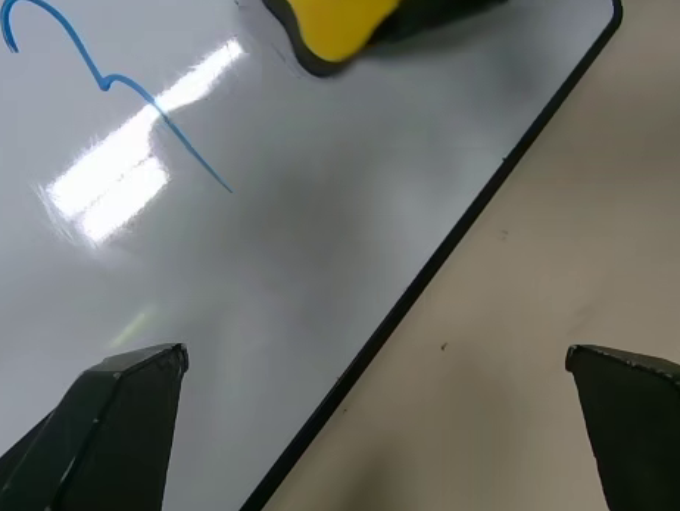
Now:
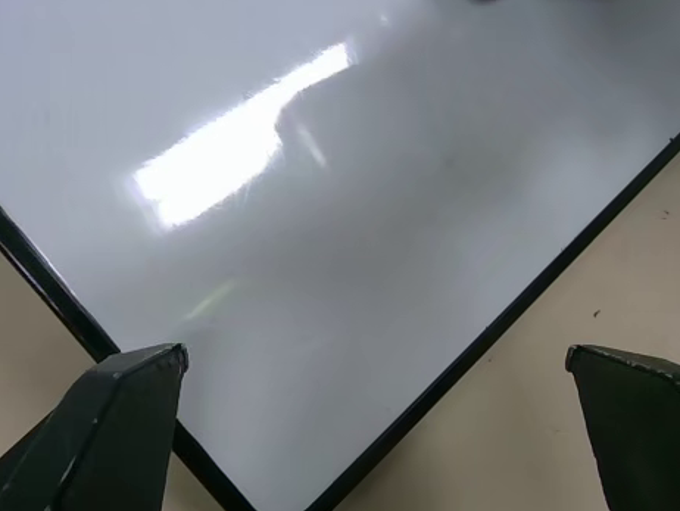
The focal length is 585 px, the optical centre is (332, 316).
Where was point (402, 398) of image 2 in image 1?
[255, 456]
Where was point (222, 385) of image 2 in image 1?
hidden
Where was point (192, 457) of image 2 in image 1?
out of view
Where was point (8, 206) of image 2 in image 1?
out of view
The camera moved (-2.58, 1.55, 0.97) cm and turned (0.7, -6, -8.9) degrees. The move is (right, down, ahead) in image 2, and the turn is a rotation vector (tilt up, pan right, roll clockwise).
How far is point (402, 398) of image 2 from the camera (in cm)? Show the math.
Match in image 1: (255, 456)
Lens distortion: small
Without the rotation = (255, 456) rotated by (-0.7, 6, 8.9) degrees = (295, 453)
Parallax in x = 295 - 402 = -107 px
Pixels from centre = 295 - 332 = -37 px
Depth = (focal length * move right - pixels from centre * move ahead) / parallax = (585 * (-2.58) - (-37) * 0.97) / (-107) = (-1509.3 - (-35.89)) / (-107) = -1473.41 / (-107) = 13.8 cm
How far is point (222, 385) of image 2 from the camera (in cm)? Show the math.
Match in image 1: hidden, so can't triangulate
Estimated depth ~ 12.6 cm
